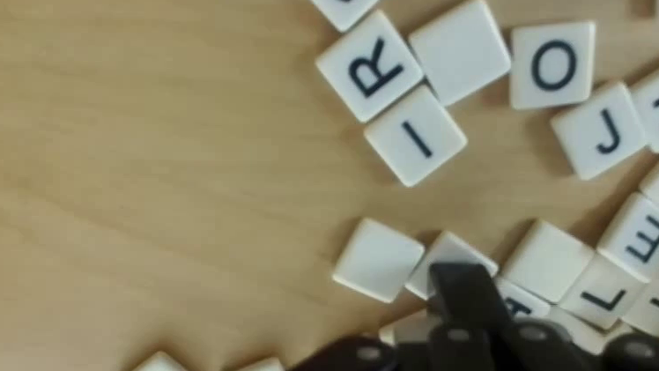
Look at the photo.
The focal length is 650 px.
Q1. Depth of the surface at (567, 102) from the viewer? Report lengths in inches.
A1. 6.0

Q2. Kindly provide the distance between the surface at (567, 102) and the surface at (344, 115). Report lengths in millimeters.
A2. 53

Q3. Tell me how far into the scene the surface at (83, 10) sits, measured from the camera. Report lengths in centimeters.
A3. 14.3

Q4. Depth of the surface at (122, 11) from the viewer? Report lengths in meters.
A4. 0.143

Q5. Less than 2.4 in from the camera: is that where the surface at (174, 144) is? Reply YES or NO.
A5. NO.

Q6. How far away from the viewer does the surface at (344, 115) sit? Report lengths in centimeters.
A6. 15.4

